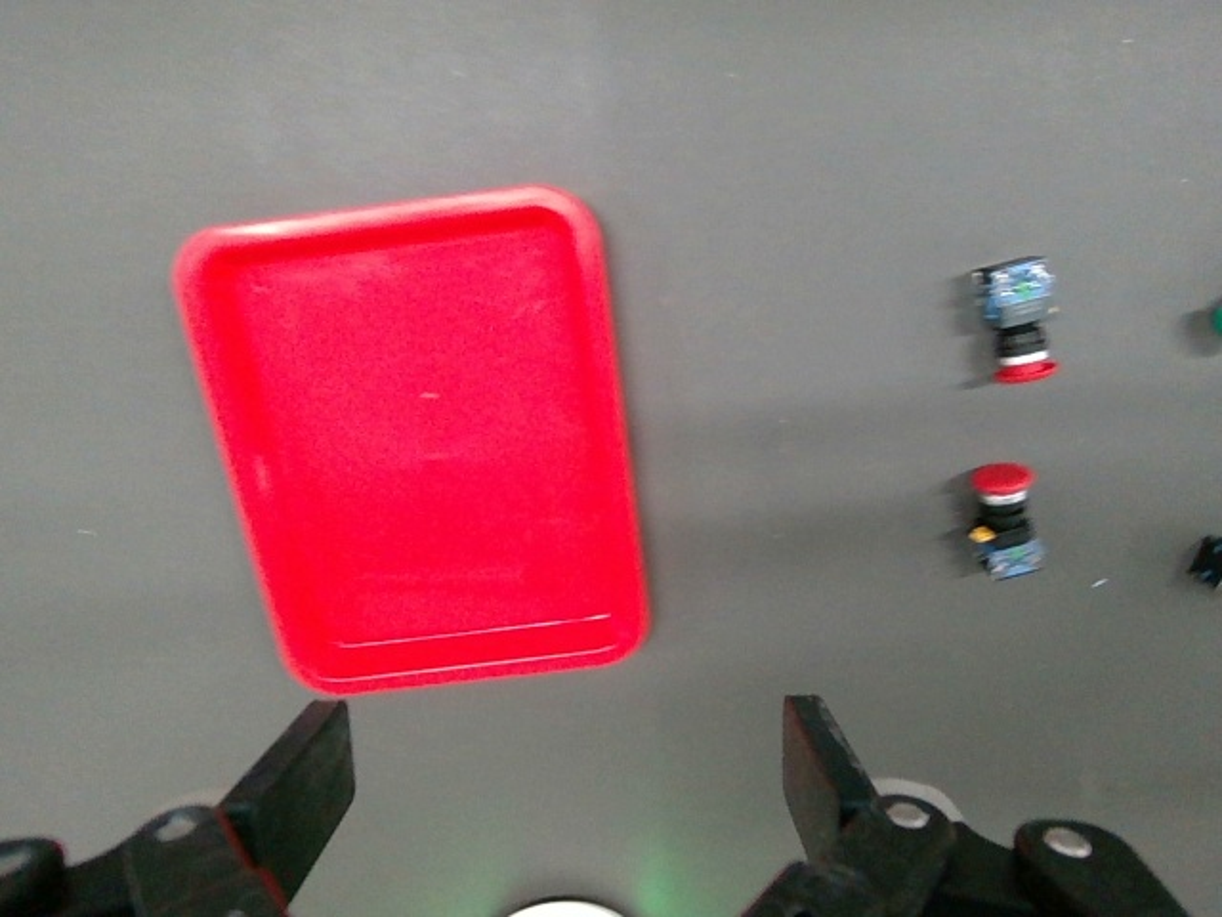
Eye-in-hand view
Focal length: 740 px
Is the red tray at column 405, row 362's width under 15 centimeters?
no
